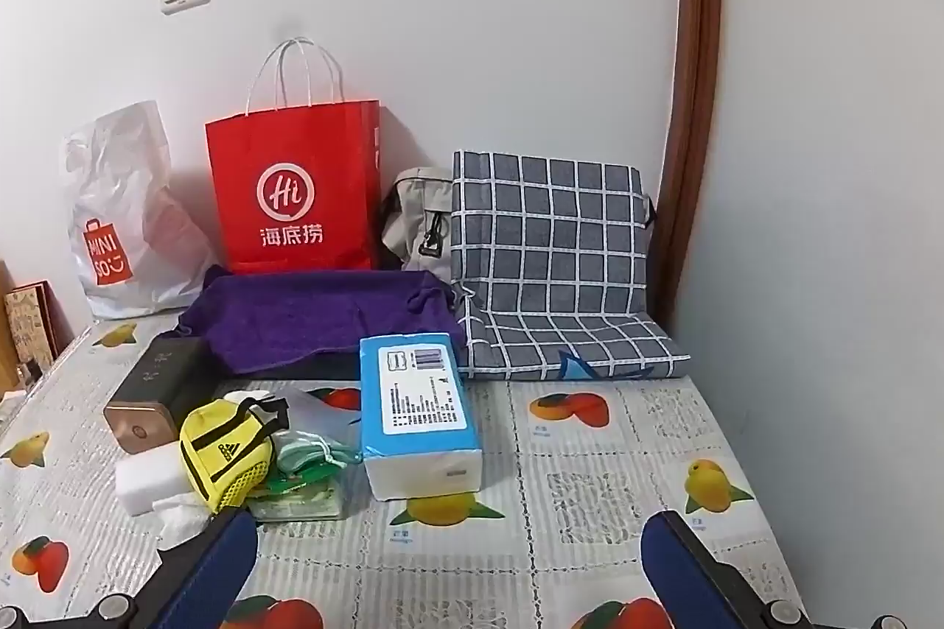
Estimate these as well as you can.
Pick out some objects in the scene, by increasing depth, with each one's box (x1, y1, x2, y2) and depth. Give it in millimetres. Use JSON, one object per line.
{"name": "green plastic packet", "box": [248, 462, 343, 499], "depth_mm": 317}
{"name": "yellow adidas pouch", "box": [180, 398, 289, 513], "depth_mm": 331}
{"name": "blue and white box", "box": [360, 333, 483, 501], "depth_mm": 334}
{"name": "dark brown box", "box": [104, 337, 224, 454], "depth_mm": 374}
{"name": "white plastic bag", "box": [62, 101, 214, 318], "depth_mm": 497}
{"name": "red paper bag", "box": [206, 38, 380, 273], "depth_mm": 545}
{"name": "gray checkered cloth", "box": [452, 152, 689, 379], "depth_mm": 555}
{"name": "purple towel", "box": [176, 267, 464, 376], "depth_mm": 565}
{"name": "beige bag", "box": [382, 167, 452, 283], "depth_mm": 585}

